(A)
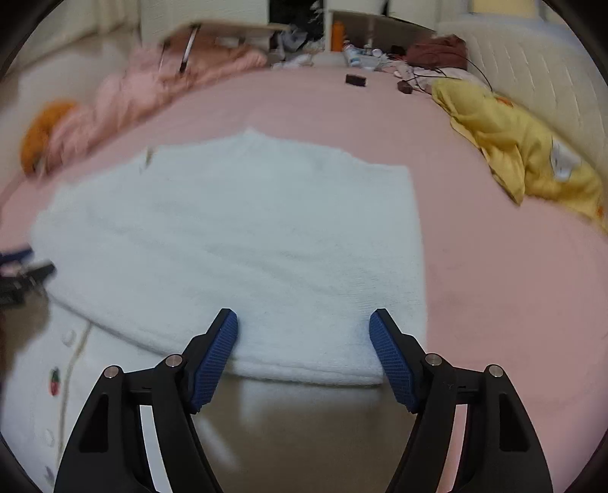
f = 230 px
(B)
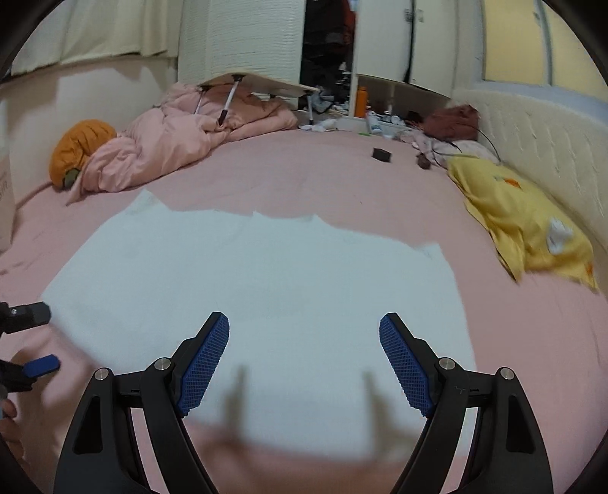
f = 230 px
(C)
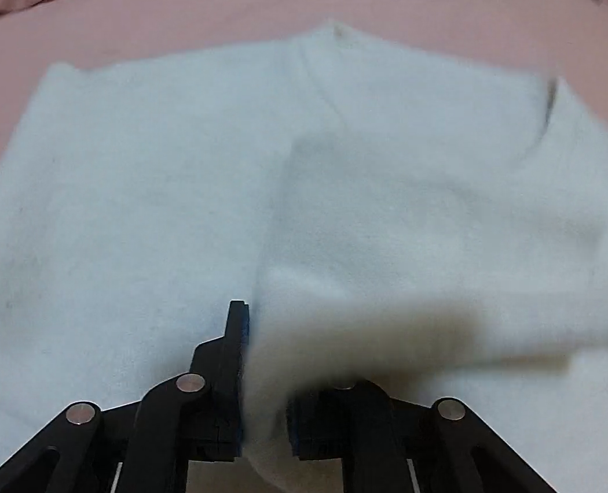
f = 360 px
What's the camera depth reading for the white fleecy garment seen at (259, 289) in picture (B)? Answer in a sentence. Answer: The distance between the lens and the white fleecy garment seen at (259, 289) in picture (B) is 23.8 cm.
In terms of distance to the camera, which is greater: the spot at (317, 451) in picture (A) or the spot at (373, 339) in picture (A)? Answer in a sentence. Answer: In terms of distance to the camera, between the spot at (317, 451) in picture (A) and the spot at (373, 339) in picture (A) the larger belongs to the spot at (373, 339) in picture (A).
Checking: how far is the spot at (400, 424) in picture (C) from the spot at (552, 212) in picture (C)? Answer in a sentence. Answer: The actual distance between the spot at (400, 424) in picture (C) and the spot at (552, 212) in picture (C) is close to 12.5 cm.
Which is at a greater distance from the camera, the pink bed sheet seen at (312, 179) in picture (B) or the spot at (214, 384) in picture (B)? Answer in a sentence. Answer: Of the pink bed sheet seen at (312, 179) in picture (B) and the spot at (214, 384) in picture (B), the one with the larger depth is the pink bed sheet seen at (312, 179) in picture (B).
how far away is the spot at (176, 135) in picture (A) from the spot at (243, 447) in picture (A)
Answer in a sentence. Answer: A straight line from the spot at (243, 447) in picture (A) to the spot at (176, 135) in picture (A) would be 43.6 cm long.
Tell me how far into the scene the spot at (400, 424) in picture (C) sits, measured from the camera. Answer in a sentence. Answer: The distance from the camera to the spot at (400, 424) in picture (C) is 7.7 cm.
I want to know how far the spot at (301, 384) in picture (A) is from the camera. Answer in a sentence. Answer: The spot at (301, 384) in picture (A) lies at roughly 10.3 cm from the camera.
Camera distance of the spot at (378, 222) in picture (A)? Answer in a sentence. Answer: The distance between the lens and the spot at (378, 222) in picture (A) is 16.4 cm.
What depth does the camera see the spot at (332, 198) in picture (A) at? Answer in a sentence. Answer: From where the picture was taken, the spot at (332, 198) in picture (A) is about 18.0 cm away.
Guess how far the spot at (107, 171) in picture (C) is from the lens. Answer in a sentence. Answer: The photo places the spot at (107, 171) in picture (C) at a depth of 14.1 cm.
